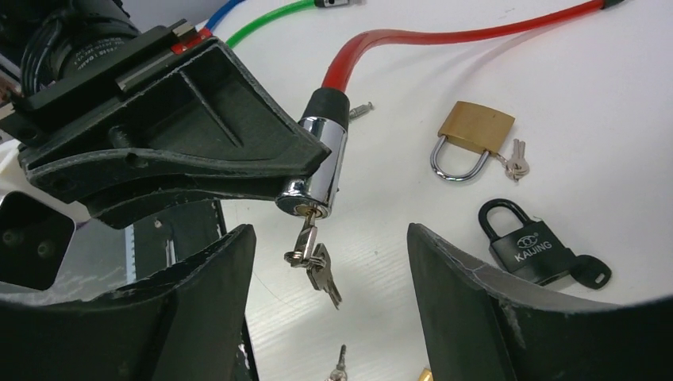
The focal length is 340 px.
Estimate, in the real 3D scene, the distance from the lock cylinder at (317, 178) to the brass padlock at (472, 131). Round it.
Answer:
I'd say 29 centimeters.
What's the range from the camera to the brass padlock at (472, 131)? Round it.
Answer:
I'd say 37 centimeters.
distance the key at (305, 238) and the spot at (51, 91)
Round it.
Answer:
Just about 13 centimeters.
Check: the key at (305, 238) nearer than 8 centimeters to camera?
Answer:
No.
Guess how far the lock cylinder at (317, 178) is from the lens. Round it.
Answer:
Its depth is about 14 centimeters.
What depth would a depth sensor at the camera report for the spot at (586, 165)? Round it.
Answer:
34 centimeters from the camera.
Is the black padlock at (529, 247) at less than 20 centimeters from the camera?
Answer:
No.
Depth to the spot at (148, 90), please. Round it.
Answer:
About 15 centimeters.
